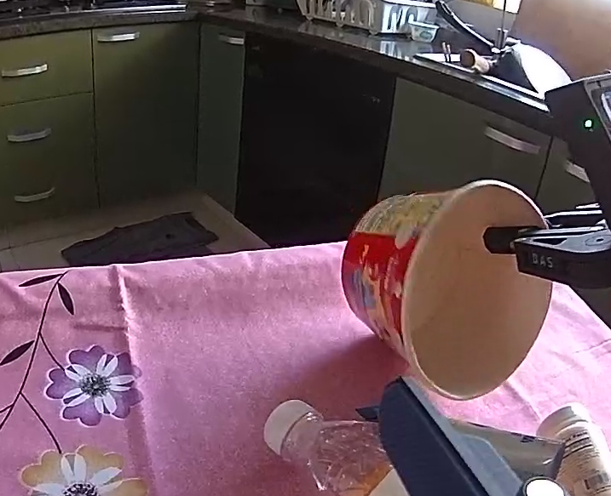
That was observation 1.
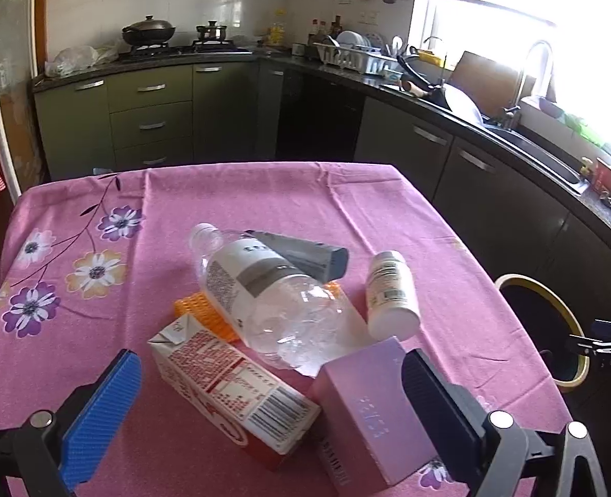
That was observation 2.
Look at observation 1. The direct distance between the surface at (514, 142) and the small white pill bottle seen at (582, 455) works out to 79 centimeters.
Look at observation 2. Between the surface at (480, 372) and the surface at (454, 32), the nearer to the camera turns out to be the surface at (480, 372).
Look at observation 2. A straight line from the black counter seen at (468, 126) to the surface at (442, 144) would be 11 centimeters long.
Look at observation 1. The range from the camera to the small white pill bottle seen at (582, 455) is 27 centimeters.
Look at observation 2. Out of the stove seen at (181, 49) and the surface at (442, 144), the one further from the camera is the stove seen at (181, 49).
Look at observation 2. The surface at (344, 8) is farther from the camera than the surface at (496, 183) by 84 centimeters.
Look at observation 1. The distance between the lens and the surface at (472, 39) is 116 centimeters.
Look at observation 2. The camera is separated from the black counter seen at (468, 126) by 79 centimeters.
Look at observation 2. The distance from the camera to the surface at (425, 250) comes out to 40 centimeters.
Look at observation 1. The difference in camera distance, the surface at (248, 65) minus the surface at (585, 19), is 36 centimeters.
